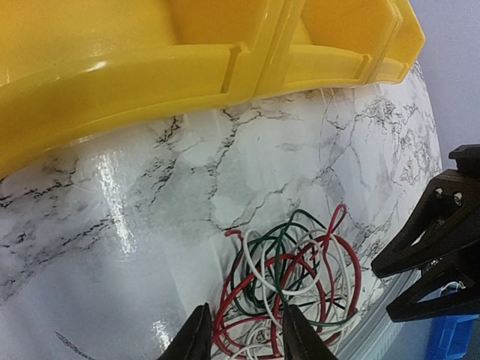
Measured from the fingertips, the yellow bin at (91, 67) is 104 mm away.
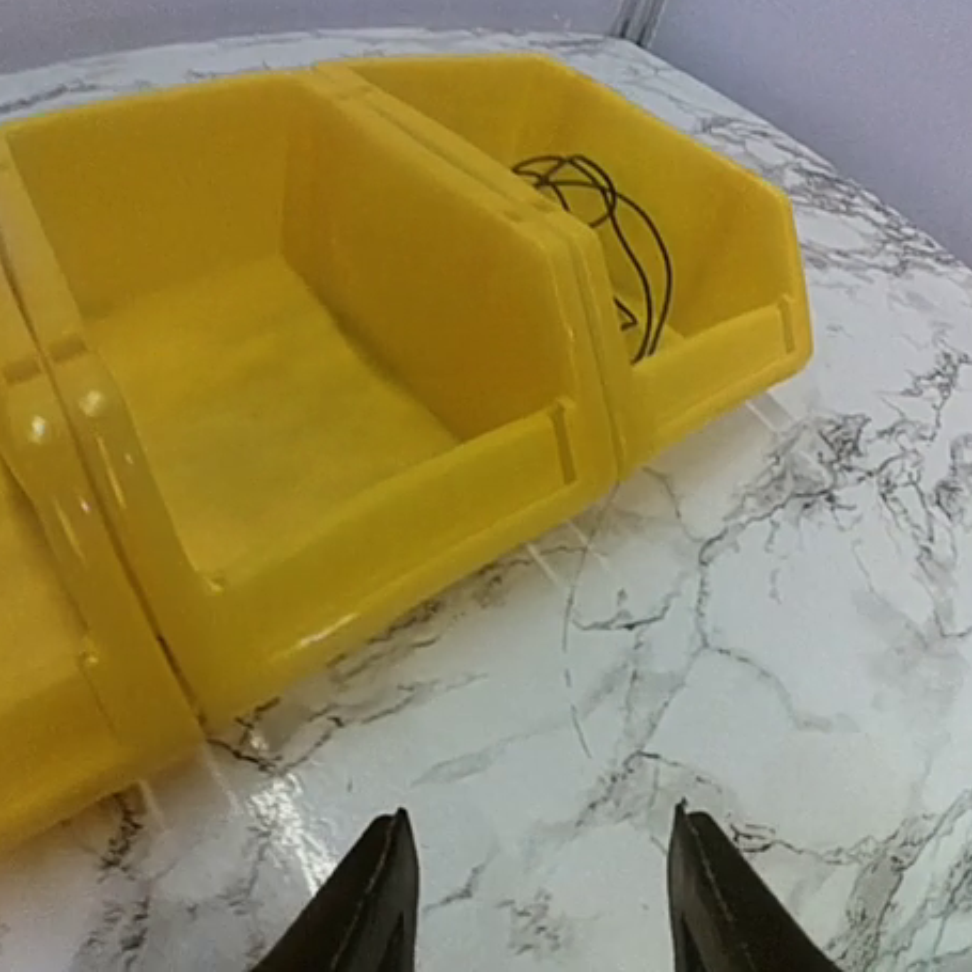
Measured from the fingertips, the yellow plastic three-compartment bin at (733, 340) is 179 mm away.
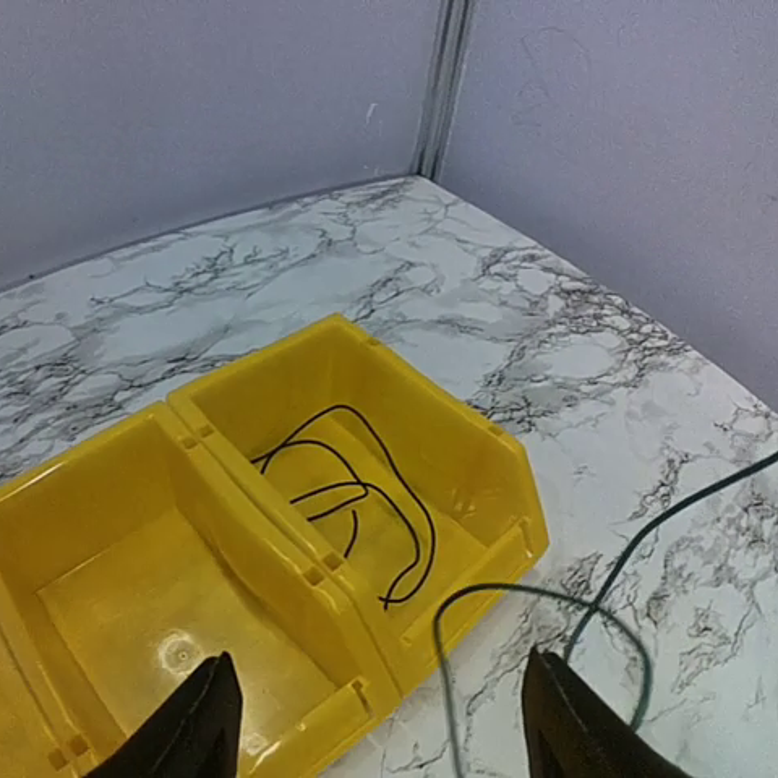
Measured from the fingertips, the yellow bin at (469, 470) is 205 mm away.
